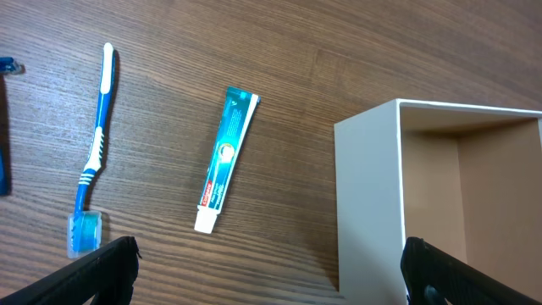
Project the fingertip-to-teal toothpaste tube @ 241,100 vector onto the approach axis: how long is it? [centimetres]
20.2 centimetres.

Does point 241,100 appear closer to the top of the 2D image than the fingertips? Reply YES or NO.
YES.

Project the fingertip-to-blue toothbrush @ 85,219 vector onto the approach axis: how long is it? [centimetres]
10.6 centimetres.

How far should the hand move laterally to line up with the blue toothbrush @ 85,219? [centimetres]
15.3 centimetres left.

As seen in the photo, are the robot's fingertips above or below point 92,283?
Above.

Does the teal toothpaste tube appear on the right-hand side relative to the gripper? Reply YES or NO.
NO.

